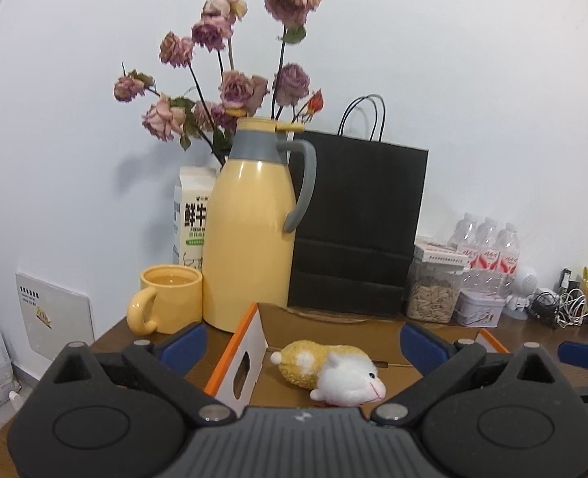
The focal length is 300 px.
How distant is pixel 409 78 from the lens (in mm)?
582

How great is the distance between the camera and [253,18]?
1.901 feet

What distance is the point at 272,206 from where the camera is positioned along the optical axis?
1.340ft

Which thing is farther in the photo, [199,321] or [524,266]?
[524,266]

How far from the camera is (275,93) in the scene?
446 mm

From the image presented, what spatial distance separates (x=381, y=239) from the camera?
0.539m

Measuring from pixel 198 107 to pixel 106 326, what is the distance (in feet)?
2.214

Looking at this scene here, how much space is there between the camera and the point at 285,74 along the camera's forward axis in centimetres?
42.7

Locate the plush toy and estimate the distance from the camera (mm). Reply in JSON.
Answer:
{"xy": [333, 370], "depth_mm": 240}

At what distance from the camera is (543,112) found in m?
0.553

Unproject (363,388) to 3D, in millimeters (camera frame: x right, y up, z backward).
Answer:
(58, -126, -230)

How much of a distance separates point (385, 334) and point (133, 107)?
2.452 feet

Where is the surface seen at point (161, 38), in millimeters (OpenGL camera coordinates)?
(-346, 517, -601)

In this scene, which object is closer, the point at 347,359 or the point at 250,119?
the point at 347,359

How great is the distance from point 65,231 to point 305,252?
28.19 inches

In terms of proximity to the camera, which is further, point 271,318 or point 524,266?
point 524,266

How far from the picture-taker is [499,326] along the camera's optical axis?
0.536 meters

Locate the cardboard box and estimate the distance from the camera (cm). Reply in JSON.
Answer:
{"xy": [249, 344], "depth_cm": 32.0}

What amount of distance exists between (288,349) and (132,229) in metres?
0.571
